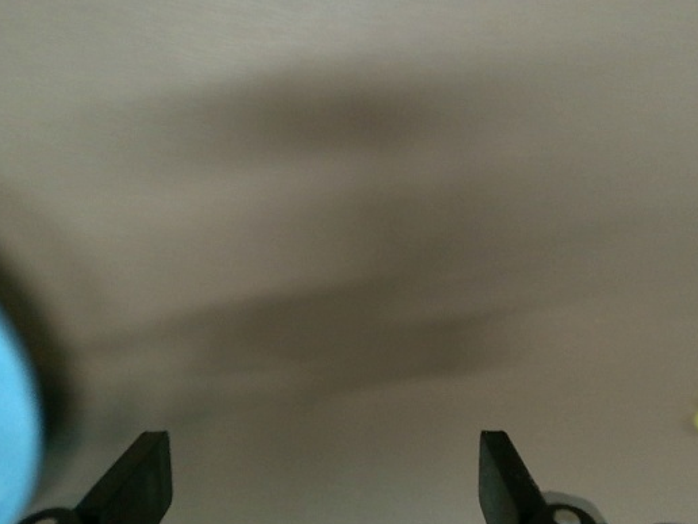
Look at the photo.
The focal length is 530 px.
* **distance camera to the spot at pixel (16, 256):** 0.206 meters
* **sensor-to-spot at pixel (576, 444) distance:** 0.256 meters
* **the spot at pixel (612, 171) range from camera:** 0.205 meters
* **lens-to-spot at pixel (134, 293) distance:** 0.215 meters
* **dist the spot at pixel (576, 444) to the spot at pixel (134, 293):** 0.217 meters
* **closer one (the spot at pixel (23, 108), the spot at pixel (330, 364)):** the spot at pixel (23, 108)
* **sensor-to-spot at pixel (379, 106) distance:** 0.192 meters
